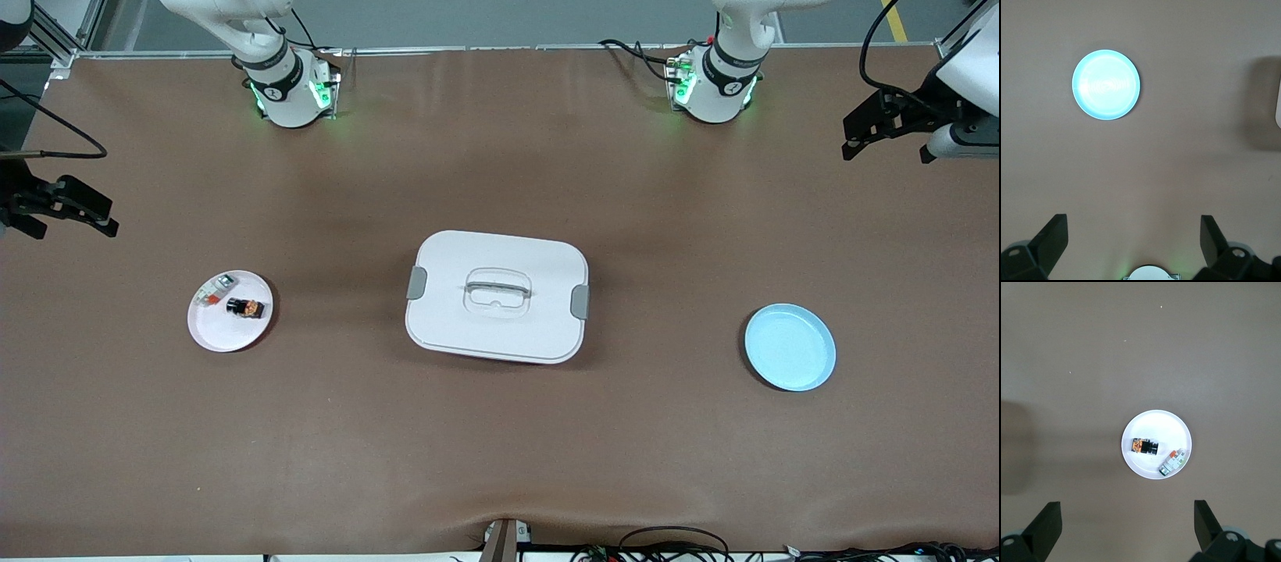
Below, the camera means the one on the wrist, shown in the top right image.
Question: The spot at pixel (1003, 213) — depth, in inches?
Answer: 28.6

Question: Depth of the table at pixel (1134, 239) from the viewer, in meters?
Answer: 0.713

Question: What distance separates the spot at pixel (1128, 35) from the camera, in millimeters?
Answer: 605

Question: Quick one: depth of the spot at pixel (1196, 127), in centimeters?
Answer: 63.8

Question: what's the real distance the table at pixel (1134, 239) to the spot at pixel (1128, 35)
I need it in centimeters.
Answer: 60.3

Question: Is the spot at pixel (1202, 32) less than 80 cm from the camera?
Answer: Yep

